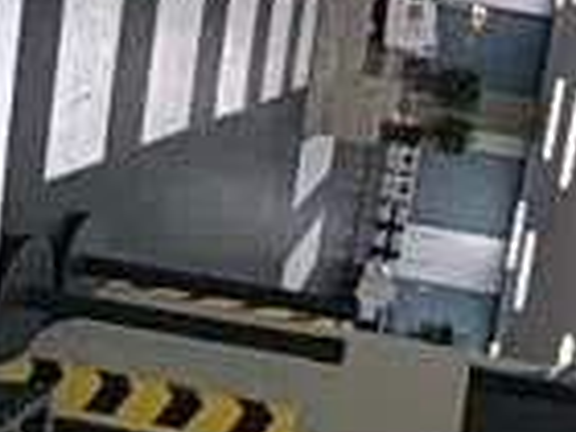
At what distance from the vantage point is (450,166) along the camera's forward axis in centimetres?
1369.0

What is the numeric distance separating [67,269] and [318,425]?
2.989 feet

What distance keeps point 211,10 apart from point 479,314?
427.40 inches

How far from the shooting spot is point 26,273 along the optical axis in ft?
8.021

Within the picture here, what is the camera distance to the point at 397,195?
45.443ft

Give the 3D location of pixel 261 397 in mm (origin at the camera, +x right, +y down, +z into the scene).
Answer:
(-62, 480, 2473)

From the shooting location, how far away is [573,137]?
33.366ft

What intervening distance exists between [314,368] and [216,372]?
1.032 ft

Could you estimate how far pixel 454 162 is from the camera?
13655 millimetres

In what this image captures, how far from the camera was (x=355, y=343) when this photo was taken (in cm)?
298.1

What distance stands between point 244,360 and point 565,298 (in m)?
6.932

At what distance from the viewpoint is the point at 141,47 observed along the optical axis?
301.7 centimetres

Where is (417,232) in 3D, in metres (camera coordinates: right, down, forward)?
(2.051, 0.243, 13.915)

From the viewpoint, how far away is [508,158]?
13.423m

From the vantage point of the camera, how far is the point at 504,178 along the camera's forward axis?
13.468 m

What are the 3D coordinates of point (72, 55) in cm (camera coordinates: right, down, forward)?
(-58.8, -44.7, 250.9)
